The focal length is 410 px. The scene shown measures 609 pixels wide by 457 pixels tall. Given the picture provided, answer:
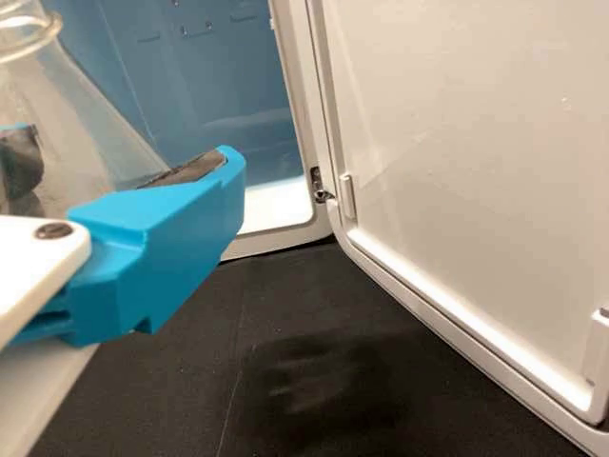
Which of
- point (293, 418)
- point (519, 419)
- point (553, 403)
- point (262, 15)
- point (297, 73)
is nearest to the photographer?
point (553, 403)

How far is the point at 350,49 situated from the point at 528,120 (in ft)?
0.402

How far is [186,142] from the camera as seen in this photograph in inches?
21.57

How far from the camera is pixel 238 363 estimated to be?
0.954 ft

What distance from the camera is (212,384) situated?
280mm

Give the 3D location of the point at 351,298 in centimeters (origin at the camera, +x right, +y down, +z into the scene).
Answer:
(3.9, 5.3, 32.0)

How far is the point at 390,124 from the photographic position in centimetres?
23.4

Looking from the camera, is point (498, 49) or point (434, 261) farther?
point (434, 261)

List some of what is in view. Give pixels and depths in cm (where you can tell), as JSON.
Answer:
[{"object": "open door", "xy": [457, 170], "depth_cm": 19.8}, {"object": "flask", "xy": [87, 123]}]

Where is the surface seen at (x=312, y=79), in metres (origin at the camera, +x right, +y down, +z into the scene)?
(0.008, -0.104, 0.289)

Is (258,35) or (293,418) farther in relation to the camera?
(258,35)

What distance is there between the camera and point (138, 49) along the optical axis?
0.488 m

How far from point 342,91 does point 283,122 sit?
0.276 meters

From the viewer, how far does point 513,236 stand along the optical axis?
0.182 m

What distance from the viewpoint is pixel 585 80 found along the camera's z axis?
12.9 centimetres

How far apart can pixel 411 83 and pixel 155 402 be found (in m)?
0.251

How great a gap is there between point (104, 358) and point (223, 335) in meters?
0.095

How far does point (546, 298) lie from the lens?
17.7cm
